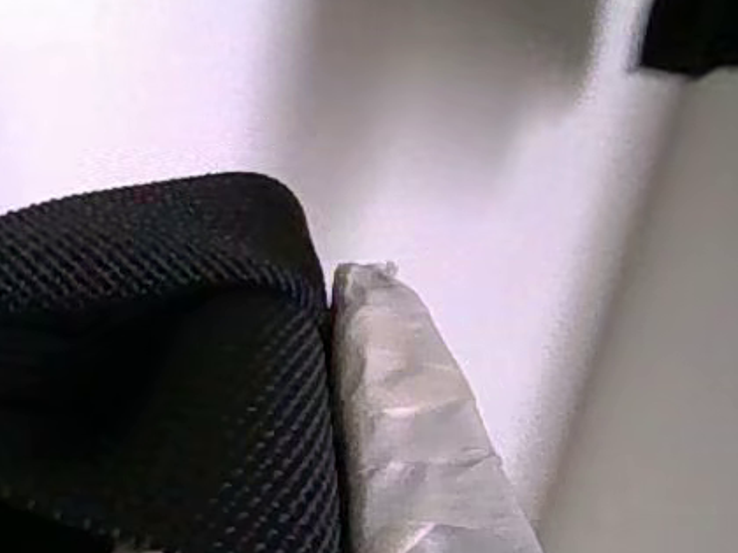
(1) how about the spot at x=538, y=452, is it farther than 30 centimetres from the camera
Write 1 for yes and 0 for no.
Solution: 1
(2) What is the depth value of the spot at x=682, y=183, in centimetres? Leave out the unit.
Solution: 66.5
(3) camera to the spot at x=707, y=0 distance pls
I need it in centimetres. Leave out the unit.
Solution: 52.5
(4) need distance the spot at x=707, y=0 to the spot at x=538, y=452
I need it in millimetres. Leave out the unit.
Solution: 298
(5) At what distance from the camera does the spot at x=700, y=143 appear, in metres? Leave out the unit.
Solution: 0.665
